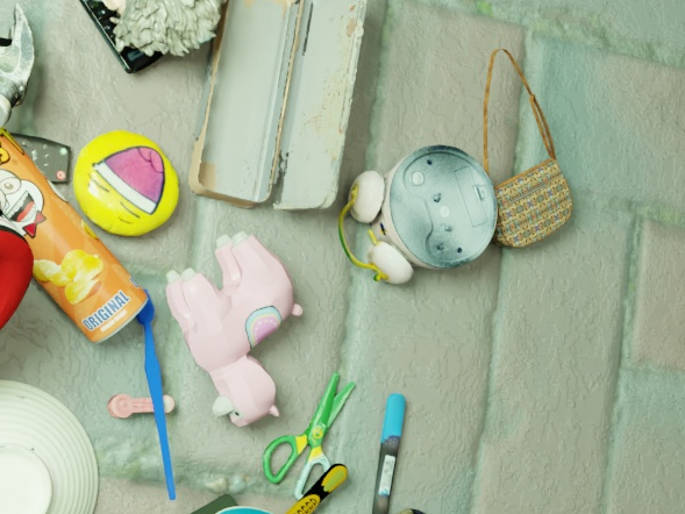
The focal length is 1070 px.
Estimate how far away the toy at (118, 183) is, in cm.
93.1
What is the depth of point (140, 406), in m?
0.920
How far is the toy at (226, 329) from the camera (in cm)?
95.1
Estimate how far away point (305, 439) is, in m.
0.998
